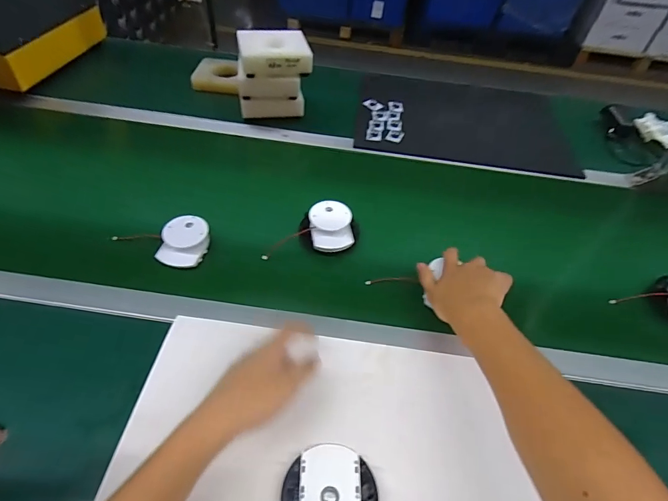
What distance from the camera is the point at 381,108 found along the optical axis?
91.4 centimetres

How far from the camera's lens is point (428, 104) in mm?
934

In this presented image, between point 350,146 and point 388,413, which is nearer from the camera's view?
point 388,413

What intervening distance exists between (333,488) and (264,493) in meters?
0.083

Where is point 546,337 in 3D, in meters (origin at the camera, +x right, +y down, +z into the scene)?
(0.513, 0.210, 0.938)

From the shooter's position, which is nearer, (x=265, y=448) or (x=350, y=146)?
(x=265, y=448)

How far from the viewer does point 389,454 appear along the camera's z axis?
1.570 feet

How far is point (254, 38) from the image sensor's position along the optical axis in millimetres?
801

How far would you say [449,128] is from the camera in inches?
36.73

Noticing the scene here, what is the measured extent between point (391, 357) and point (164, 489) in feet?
0.979

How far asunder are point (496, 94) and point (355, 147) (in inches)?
14.16

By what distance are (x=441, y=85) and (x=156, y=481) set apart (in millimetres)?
926

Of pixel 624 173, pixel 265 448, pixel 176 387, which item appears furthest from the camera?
pixel 624 173

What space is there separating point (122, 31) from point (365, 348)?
248.4 cm

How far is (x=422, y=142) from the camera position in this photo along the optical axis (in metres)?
0.948

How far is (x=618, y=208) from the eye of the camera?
0.824 metres

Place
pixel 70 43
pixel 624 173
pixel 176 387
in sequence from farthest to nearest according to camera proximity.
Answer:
pixel 70 43 > pixel 624 173 > pixel 176 387

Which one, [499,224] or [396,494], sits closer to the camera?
[396,494]

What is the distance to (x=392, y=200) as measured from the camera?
1016 mm

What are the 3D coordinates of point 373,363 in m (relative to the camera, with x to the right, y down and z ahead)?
(0.052, 0.148, 0.509)

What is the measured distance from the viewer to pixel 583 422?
11.51 inches

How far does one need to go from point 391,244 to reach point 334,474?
0.691 metres

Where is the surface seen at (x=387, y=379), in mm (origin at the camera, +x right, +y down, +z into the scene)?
(70, 168, 507)
